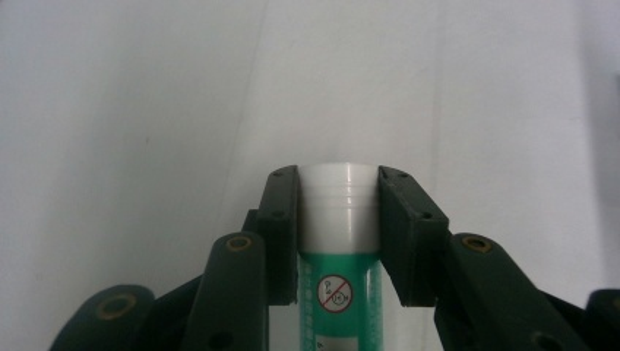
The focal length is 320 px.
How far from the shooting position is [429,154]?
15.2 cm

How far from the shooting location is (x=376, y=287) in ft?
0.298

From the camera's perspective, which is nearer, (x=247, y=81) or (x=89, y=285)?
(x=89, y=285)

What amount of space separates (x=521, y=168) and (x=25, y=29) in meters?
0.240

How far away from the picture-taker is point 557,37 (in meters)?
0.182

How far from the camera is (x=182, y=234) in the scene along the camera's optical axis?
13.0 cm

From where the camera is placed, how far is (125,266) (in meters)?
0.125

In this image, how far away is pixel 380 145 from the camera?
15.1cm

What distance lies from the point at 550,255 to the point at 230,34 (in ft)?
0.611

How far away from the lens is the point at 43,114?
0.133 m

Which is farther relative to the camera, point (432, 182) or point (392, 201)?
point (432, 182)

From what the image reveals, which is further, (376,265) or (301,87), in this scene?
(301,87)

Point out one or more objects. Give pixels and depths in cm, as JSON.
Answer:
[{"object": "white cap", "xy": [339, 247], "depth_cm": 8.9}]

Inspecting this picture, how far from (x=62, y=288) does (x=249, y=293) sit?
10.8 centimetres

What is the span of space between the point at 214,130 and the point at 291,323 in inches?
3.41

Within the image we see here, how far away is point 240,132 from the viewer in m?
0.144

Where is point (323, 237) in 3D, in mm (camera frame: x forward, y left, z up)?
(90, -4, -17)

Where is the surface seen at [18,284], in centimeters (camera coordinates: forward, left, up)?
(11.9, 10.9, -4.1)
